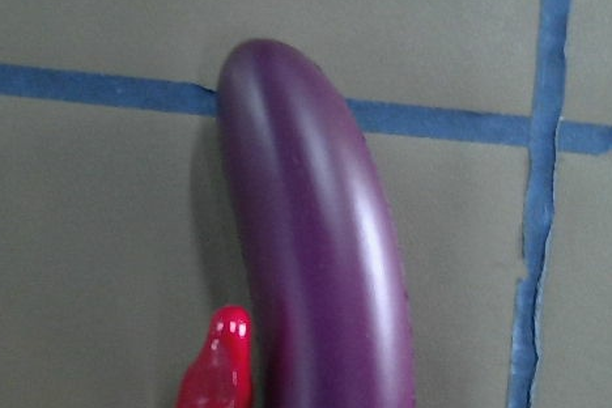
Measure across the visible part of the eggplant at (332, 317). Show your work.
True span ≈ 4.2 cm
Edges: (257, 326), (406, 310)
Span in the image = √((406 − 257)² + (326 − 310)²) = 150 px
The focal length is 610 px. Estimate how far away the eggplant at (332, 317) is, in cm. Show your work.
Depth = focal length × true span / span in the image = 610 × 4.2 / 150 = 17.1 cm
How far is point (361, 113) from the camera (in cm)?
19.4
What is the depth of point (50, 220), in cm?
19.1
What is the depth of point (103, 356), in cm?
19.0
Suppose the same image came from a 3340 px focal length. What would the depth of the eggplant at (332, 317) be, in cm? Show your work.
Depth = focal length × true span / span in the image = 3340 × 4.2 / 150 = 93.5 cm
